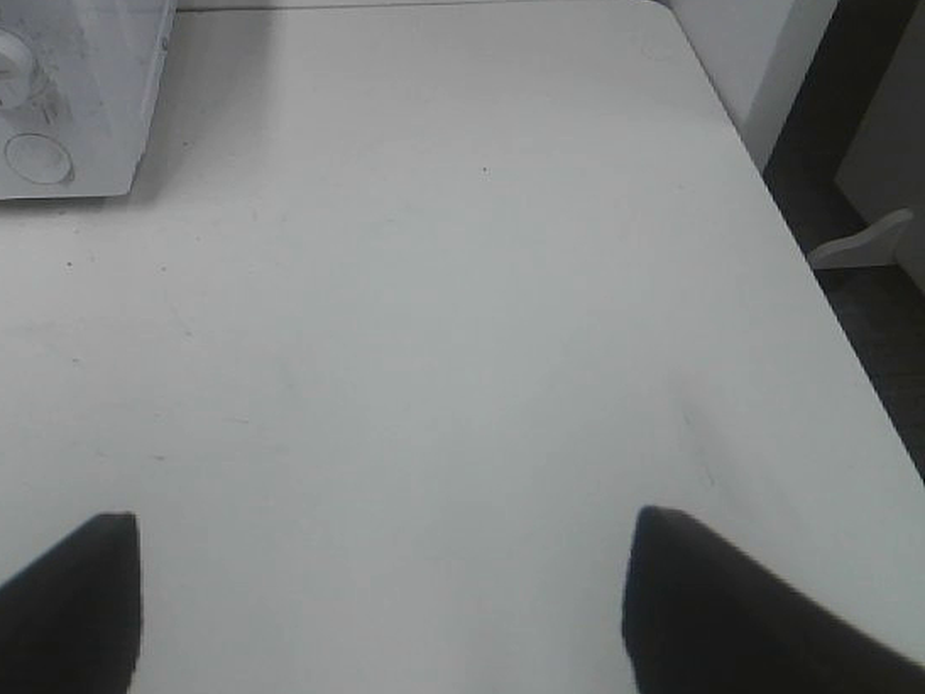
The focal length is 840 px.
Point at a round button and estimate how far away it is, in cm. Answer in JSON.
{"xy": [36, 156], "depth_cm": 49.2}
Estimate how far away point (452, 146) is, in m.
0.58
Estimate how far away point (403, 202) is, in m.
0.54
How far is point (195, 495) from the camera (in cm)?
39.8
